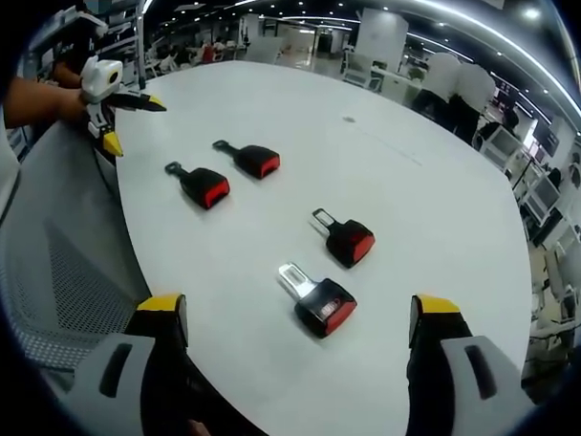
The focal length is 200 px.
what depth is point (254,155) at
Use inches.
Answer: Point (254,155) lies at roughly 13.0 in from the camera.
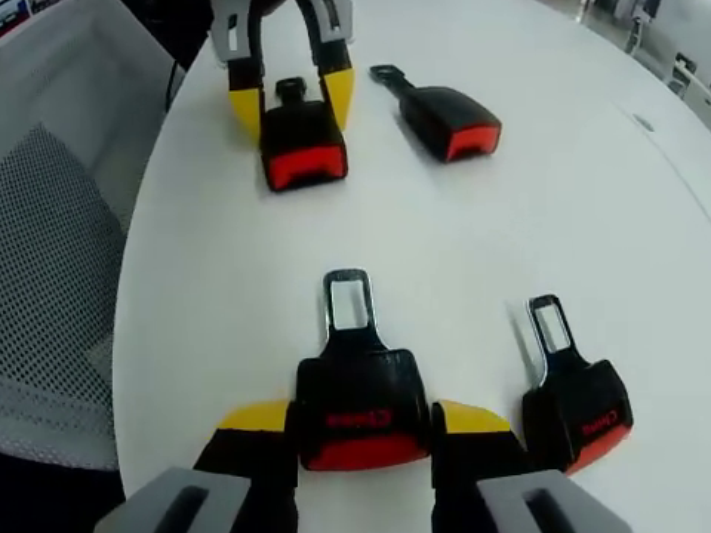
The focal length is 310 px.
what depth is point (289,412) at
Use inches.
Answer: Point (289,412) lies at roughly 3.9 in from the camera.
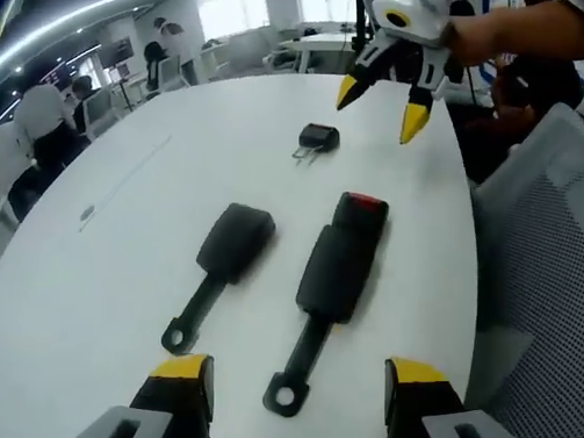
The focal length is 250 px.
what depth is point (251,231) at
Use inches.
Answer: Point (251,231) lies at roughly 9.3 in from the camera.
